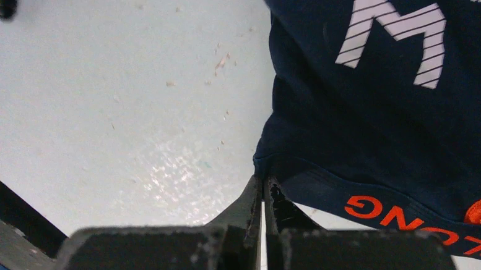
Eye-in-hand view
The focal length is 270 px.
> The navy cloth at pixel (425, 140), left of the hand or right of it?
Easy: right.
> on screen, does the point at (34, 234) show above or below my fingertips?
In the photo, the point at (34, 234) is below the fingertips.
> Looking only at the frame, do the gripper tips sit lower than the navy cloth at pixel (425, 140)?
Yes.
